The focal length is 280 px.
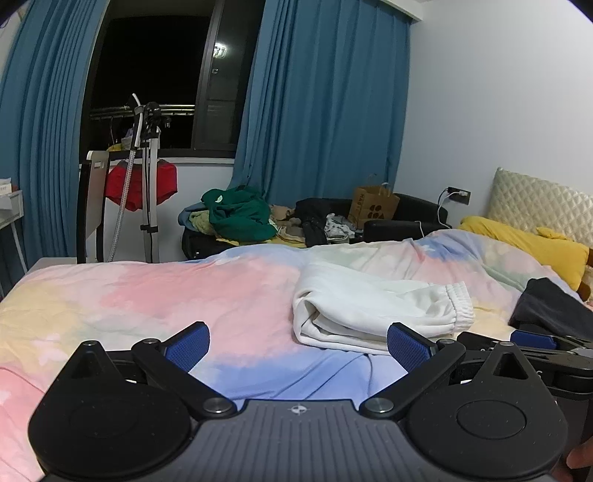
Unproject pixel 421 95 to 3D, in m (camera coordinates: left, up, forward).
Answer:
(-0.975, 1.301, 1.850)

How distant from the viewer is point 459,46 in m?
1.42

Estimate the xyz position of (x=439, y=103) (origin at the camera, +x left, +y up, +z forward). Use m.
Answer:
(-1.057, 1.162, 1.713)

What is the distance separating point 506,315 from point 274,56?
1967 millimetres

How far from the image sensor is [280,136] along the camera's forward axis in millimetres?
1753

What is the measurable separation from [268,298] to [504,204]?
4.937 ft

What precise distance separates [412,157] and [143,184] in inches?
76.49

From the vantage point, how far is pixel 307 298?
0.47 metres

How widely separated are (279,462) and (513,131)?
6.445 feet

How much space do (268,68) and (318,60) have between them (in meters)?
0.41

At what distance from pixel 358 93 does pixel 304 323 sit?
6.511ft

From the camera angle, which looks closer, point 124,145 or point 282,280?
point 282,280

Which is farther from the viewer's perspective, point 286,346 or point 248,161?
point 248,161

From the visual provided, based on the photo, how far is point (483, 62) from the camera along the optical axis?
4.197 ft

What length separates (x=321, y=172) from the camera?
1.97 metres

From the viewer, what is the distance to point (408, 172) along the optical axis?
208.0cm

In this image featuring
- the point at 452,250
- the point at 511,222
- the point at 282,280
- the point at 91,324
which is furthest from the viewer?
the point at 511,222

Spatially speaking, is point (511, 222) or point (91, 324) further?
point (511, 222)

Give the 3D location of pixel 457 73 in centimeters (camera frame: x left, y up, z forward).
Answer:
(-116.9, 137.2, 151.3)

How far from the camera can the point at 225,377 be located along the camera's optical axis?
37.7 cm

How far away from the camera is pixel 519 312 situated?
1.857 feet

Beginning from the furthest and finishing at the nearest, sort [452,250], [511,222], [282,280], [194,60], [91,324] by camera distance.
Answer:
[194,60]
[511,222]
[452,250]
[282,280]
[91,324]

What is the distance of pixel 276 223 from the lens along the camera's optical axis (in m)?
1.79
